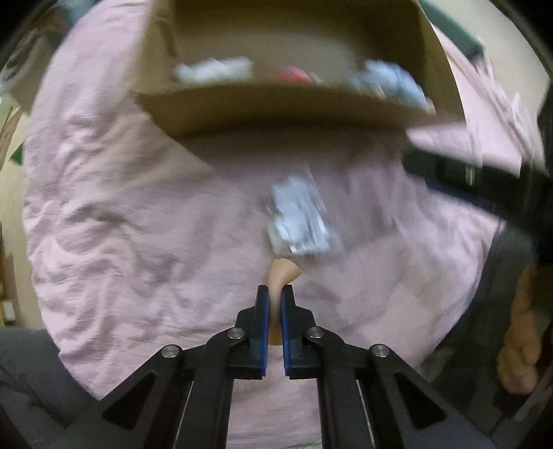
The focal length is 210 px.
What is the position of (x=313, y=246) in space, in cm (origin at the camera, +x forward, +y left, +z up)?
(15.1, -2.8, -0.8)

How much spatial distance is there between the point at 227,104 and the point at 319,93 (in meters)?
0.06

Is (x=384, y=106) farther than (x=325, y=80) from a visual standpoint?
No

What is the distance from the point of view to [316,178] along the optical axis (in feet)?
0.56

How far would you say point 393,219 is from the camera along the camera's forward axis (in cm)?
17.4

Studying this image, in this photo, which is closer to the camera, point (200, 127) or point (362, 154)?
point (200, 127)

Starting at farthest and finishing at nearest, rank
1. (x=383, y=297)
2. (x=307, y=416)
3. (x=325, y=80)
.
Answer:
(x=325, y=80), (x=383, y=297), (x=307, y=416)

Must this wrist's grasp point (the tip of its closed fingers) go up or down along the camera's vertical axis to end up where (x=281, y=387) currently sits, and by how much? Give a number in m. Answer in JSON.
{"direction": "down", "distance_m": 0.076}

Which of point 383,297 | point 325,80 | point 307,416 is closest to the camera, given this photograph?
point 307,416

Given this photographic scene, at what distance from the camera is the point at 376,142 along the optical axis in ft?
0.63

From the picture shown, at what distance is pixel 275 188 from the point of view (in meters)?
0.15

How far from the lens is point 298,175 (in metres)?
0.17

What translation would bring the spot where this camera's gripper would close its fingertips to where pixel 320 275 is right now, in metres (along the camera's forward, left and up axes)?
(0.023, -0.035, 0.004)

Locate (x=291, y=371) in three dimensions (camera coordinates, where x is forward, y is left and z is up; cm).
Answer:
(6.3, -0.6, -4.7)

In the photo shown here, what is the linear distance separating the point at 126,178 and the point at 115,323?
0.381 ft

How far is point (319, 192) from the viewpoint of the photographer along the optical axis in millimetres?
167

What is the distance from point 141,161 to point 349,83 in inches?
7.92

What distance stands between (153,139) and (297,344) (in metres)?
0.18

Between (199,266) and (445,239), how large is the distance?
237 millimetres

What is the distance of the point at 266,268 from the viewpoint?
0.15 m

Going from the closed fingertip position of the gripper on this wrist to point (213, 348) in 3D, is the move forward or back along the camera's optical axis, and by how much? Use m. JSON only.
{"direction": "back", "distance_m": 0.065}

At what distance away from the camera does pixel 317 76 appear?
0.18m

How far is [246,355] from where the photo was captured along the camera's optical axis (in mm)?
68

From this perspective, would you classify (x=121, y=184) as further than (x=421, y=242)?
No

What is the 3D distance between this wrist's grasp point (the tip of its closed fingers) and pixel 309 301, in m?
0.04

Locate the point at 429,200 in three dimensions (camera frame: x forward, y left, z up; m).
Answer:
(0.182, -0.166, 0.037)

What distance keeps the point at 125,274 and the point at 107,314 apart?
0.04 metres
